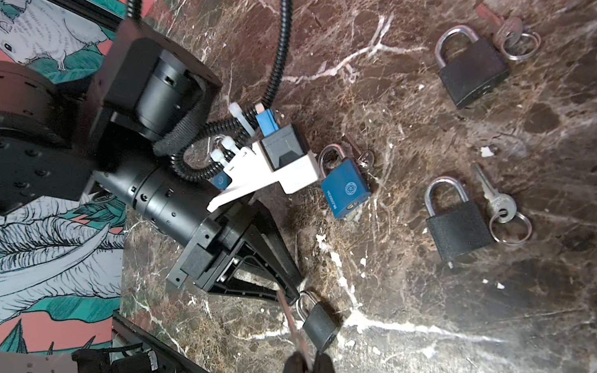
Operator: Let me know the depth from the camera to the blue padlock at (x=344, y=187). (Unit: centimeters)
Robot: 23.0 cm.
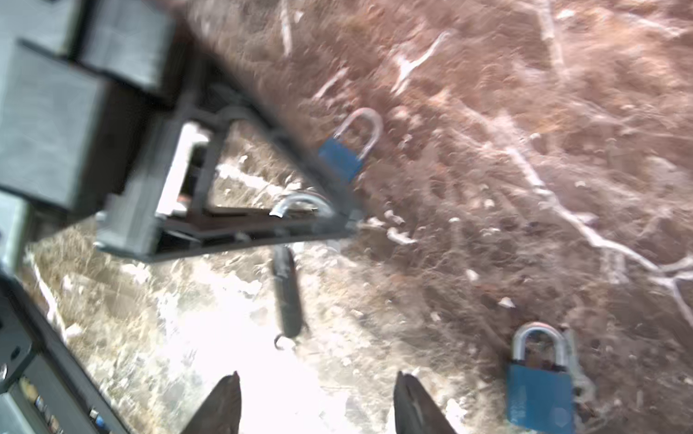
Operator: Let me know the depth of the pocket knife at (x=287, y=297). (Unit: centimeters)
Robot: 24.1 cm.
